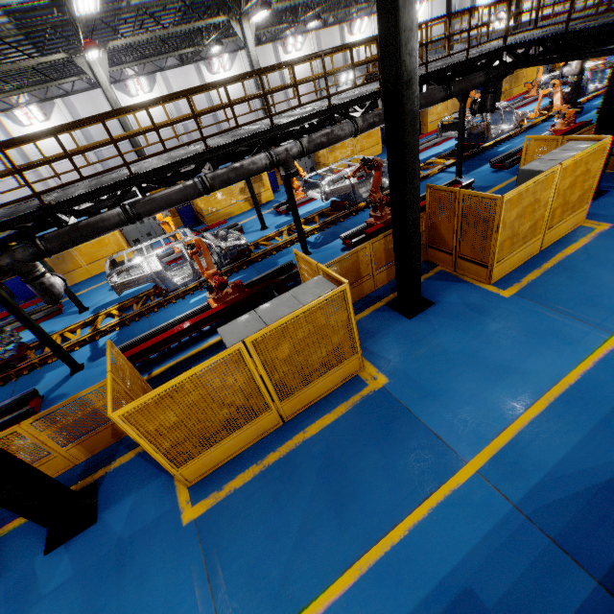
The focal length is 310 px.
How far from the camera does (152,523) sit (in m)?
5.11

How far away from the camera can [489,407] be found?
5293mm

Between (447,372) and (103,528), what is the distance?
675cm

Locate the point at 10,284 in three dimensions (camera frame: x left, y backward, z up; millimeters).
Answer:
(12944, -13383, 983)

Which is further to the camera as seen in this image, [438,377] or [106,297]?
[106,297]

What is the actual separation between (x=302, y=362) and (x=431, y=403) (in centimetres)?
246

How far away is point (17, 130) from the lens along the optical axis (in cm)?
2370

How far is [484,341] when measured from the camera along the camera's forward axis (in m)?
6.40

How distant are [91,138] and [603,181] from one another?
112ft

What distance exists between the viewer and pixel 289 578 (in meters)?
4.12

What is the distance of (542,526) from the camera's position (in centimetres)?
394

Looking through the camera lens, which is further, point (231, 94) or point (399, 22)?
point (231, 94)

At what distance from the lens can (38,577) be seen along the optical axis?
192 inches

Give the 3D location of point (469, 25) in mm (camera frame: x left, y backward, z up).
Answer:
(-5520, -10422, 9559)

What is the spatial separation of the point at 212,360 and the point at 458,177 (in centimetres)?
1258

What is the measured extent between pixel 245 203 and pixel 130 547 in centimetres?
1524

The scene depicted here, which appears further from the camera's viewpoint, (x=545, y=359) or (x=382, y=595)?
(x=545, y=359)

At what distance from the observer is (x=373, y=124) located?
965cm

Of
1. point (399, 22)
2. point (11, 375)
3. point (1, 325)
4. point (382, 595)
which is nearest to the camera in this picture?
point (382, 595)

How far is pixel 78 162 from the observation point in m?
26.4

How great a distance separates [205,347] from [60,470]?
12.5 ft

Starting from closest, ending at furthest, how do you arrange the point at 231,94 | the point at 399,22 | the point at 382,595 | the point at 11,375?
the point at 382,595
the point at 399,22
the point at 11,375
the point at 231,94

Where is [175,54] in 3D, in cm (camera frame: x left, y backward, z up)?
(890, -2072, 1706)
